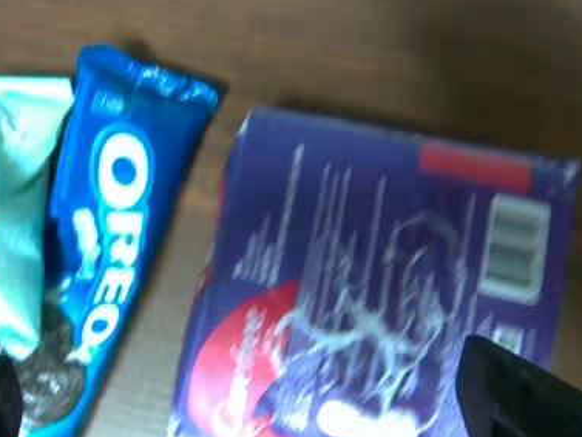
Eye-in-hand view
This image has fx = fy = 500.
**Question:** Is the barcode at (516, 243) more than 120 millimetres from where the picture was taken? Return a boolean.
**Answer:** True

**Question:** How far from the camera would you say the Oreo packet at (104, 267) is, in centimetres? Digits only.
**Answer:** 19.4

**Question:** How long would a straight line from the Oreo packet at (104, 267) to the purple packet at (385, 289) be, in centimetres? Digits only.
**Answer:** 10.9

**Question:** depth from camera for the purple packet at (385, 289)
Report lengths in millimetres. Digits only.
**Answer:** 164

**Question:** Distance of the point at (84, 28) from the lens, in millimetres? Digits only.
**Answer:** 233

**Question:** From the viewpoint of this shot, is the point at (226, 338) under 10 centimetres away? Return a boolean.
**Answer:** False

